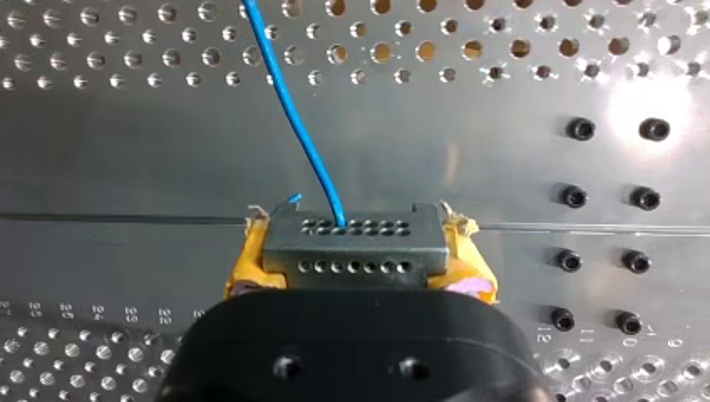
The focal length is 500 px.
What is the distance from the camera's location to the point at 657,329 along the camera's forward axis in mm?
238

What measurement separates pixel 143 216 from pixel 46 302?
8.4 cm

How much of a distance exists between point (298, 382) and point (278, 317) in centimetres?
1.4

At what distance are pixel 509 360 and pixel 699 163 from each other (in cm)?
19.4

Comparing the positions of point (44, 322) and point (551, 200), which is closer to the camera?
point (551, 200)

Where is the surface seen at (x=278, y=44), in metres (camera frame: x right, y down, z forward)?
(-0.034, -0.075, 0.231)

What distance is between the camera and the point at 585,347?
24.6 centimetres

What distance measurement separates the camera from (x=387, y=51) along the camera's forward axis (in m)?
0.225

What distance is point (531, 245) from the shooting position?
0.777 feet

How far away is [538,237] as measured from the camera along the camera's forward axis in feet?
0.773

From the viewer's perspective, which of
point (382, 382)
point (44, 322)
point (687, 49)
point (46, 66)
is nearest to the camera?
point (382, 382)

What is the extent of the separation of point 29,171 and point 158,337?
112 mm

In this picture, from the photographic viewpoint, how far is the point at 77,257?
0.276 meters

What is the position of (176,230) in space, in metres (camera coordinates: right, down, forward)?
(-0.093, 0.012, 0.263)

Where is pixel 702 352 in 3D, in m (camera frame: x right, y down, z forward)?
(0.166, 0.069, 0.238)

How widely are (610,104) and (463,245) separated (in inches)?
5.21

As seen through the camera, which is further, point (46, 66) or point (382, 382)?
point (46, 66)

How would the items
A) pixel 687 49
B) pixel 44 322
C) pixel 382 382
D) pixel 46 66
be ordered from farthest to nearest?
pixel 44 322 → pixel 46 66 → pixel 687 49 → pixel 382 382

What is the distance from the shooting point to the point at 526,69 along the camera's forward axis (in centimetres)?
21.8

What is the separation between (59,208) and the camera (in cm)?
27.0

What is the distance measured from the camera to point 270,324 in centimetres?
8.1

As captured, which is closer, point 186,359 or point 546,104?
point 186,359

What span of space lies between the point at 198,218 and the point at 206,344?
0.626ft
